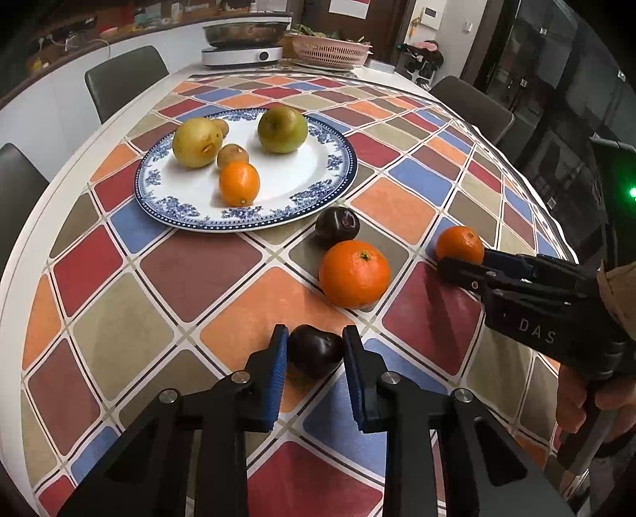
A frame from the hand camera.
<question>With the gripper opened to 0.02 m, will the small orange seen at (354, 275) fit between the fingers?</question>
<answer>No.</answer>
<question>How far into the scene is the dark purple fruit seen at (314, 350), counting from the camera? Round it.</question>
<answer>Approximately 0.11 m.</answer>
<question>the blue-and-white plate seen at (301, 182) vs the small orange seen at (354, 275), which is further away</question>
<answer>The blue-and-white plate.</answer>
